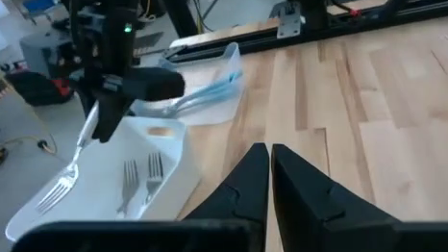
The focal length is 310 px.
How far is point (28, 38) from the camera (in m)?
0.28
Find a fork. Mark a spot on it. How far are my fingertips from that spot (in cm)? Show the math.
Where the fingertips would meet: pixel (270, 156), depth ≈ 11.0 cm
Fork: pixel (68, 177), depth ≈ 37.5 cm
Forward = object depth - fingertip depth = 37.5 - 11.0 = 26.5 cm
Right of the fingertips ≈ -21.9 cm
Down from the fingertips ≈ 7.3 cm
Straight-line distance = √(forward² + right² + down²) = √(26.5² + (-21.9)² + 7.3²) = 35.1 cm
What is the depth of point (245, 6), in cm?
369.2
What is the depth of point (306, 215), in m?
0.07
